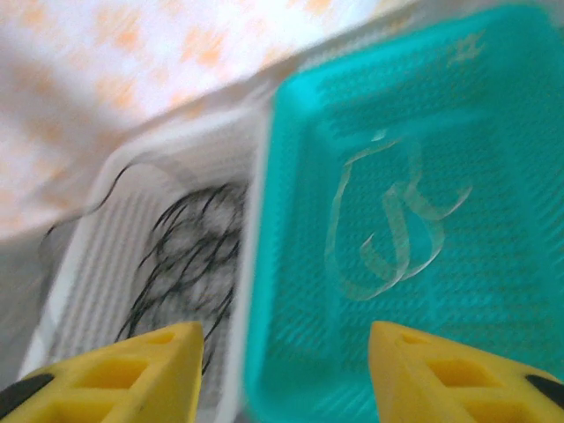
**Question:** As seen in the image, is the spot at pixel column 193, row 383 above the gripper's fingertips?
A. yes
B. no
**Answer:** B

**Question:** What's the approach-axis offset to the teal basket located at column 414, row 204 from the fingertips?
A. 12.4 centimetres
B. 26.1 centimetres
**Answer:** B

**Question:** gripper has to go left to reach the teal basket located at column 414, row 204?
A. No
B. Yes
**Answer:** A

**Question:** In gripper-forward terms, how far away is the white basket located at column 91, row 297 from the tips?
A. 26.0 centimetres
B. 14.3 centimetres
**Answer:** A

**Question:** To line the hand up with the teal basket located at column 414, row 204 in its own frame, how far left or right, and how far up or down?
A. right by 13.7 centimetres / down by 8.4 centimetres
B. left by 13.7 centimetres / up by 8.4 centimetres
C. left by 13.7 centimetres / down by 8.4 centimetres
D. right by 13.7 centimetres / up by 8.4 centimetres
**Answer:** A

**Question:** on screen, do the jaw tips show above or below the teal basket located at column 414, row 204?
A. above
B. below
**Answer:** B

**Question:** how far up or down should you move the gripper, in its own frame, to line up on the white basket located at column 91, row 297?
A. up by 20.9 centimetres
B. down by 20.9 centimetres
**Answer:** B

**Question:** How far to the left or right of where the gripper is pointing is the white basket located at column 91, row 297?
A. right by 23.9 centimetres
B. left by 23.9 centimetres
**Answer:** B

